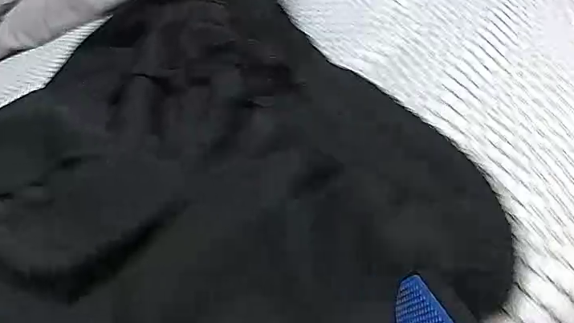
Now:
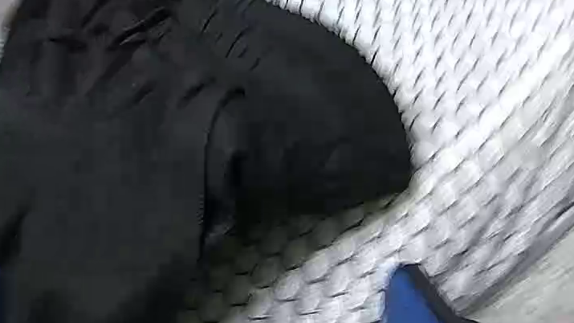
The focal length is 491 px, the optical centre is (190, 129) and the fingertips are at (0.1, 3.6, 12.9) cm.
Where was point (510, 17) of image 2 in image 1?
out of view
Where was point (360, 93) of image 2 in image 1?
[473, 210]
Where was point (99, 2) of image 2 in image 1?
[207, 53]
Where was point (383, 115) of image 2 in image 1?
[493, 236]
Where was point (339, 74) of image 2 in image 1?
[453, 186]
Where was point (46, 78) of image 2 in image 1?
[133, 112]
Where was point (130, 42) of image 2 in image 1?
[240, 102]
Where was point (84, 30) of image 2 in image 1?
[184, 76]
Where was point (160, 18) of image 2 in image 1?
[276, 87]
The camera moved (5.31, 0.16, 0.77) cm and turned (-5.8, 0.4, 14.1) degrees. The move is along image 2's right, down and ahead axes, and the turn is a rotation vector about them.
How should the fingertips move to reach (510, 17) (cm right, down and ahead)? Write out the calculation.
Same point in image 1: out of view, so can't triangulate
Depth by eye ≈ 13.7 cm
Right of the camera ≈ 10.8 cm
Down from the camera ≈ -3.8 cm
Offset = (right, down, depth) − fingertips = (10.8, -3.8, 13.7) − (0.1, 3.6, 12.9) = (10.7, -7.4, 0.8) cm
Would the fingertips close on that exact spot? no
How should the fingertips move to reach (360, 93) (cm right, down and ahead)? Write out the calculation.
Same point in image 1: (473, 210)
Lens distortion: too large to triangulate
Depth by eye ≈ 14.0 cm
Right of the camera ≈ 5.1 cm
Down from the camera ≈ -1.1 cm
Offset = (right, down, depth) − fingertips = (5.1, -1.1, 14.0) − (0.1, 3.6, 12.9) = (5.0, -4.7, 1.1) cm
Would the fingertips close on that exact spot? no
